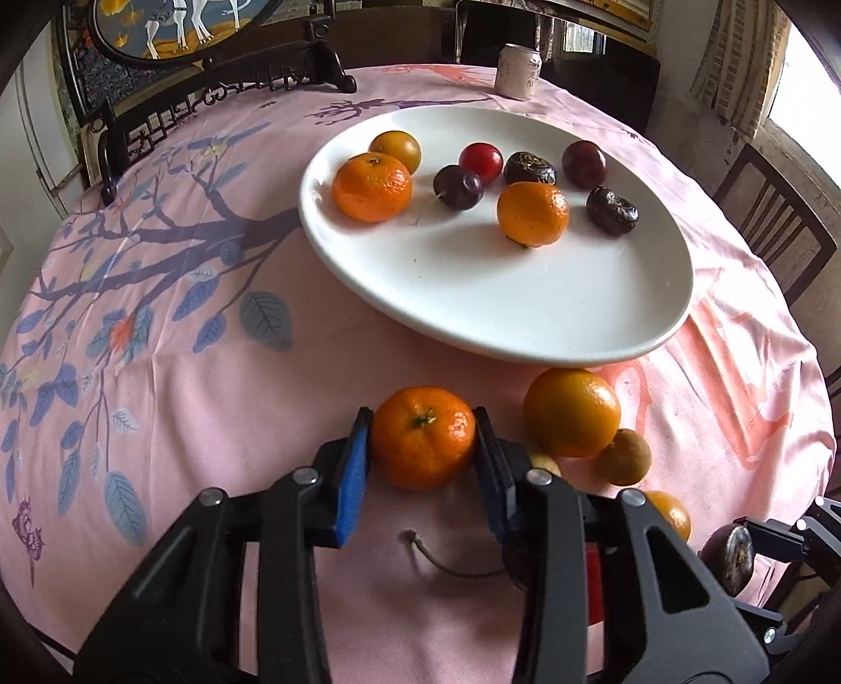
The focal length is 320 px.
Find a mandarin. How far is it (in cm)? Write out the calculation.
Position in the image: (423, 436)
Opposite edges: (372, 432), (472, 445)
Size in pixels = √((472 - 372)² + (445 - 432)²) = 101 px
Actual size ≈ 3.4 cm
Depth = focal length · actual size / size in pixels = 320 · 3.4 / 101 = 10.8 cm
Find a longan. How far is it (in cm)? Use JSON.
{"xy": [624, 456], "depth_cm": 10.2}
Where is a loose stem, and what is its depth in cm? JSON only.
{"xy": [423, 549], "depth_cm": 9.9}
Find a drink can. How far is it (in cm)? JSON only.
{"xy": [518, 71], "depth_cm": 33.8}
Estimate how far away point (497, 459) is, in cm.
8.8
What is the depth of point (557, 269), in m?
0.170
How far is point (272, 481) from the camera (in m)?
0.109
